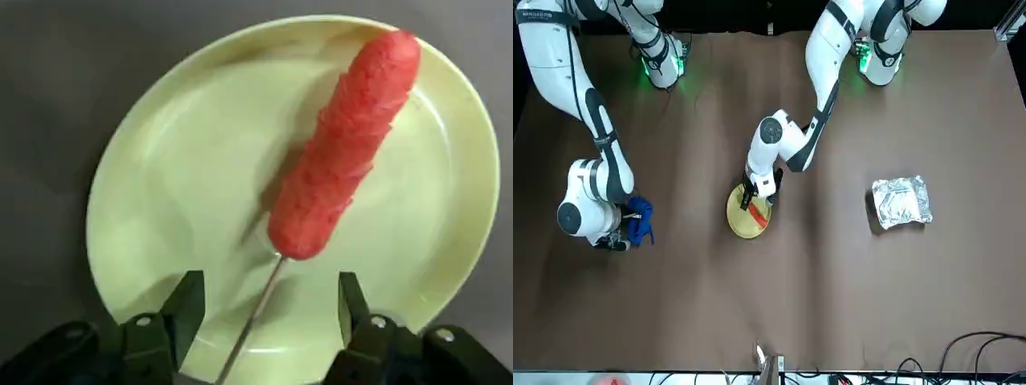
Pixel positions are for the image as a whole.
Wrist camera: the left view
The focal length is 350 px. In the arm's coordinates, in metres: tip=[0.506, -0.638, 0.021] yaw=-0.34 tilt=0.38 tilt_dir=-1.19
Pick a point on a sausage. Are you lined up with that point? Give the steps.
Sausage: at (350, 144)
Where the gripper would land: (271, 281)
Offset right in the picture ≈ 0.026 m
Offset up in the picture ≈ 0.070 m
Picture right, in the arm's axes = (cos(yaw), sin(yaw)) = (cos(-0.34), sin(-0.34)) = (0.943, -0.333)
Picture up, in the arm's axes = (-sin(yaw), cos(yaw)) = (0.333, 0.943)
Move = offset right × picture right + offset up × picture up = 0.026 × (0.943, -0.333) + 0.070 × (0.333, 0.943) = (0.048, 0.057) m
Goal = tip + move = (0.506, -0.638) + (0.048, 0.057) = (0.554, -0.581) m
Distance to move = √(0.048² + 0.057²) = 0.075 m
Lined up (within 0.02 m)? 0.075 ≥ 0.02, so no
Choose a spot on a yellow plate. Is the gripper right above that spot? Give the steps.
Yellow plate: at (181, 203)
Where the gripper would land: (271, 281)
Offset right in the picture ≈ -0.034 m
Offset up in the picture ≈ 0.040 m
Picture right, in the arm's axes = (cos(yaw), sin(yaw)) = (cos(-0.34), sin(-0.34)) = (0.943, -0.333)
Picture up, in the arm's axes = (-sin(yaw), cos(yaw)) = (0.333, 0.943)
Move = offset right × picture right + offset up × picture up = -0.034 × (0.943, -0.333) + 0.040 × (0.333, 0.943) = (-0.019, 0.049) m
Goal = tip + move = (0.506, -0.638) + (-0.019, 0.049) = (0.487, -0.589) m
Distance to move = √((-0.019)² + 0.049²) = 0.053 m
Lined up (within 0.02 m)? 0.053 ≥ 0.02, so no
